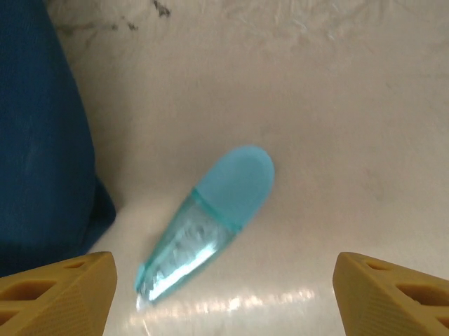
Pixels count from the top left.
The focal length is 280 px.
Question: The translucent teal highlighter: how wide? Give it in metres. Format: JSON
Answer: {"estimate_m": 0.03}

